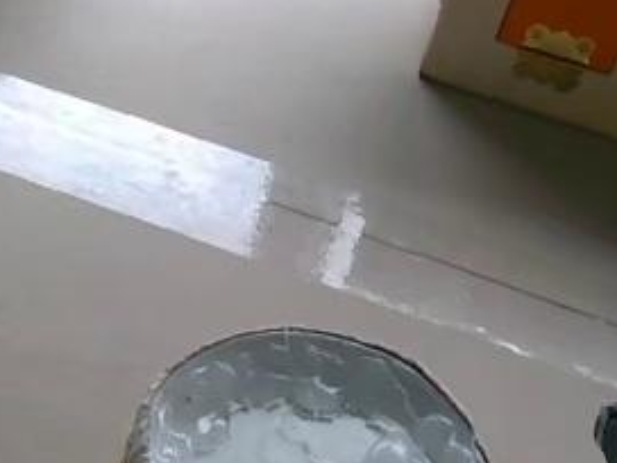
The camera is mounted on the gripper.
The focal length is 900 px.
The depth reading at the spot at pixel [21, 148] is 0.293 metres.
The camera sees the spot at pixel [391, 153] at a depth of 0.343 metres.
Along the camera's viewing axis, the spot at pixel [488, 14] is 0.379 metres out.
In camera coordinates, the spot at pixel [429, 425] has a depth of 0.124 metres.
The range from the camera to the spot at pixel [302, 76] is 0.379 metres.
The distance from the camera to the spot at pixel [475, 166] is 0.346 metres.
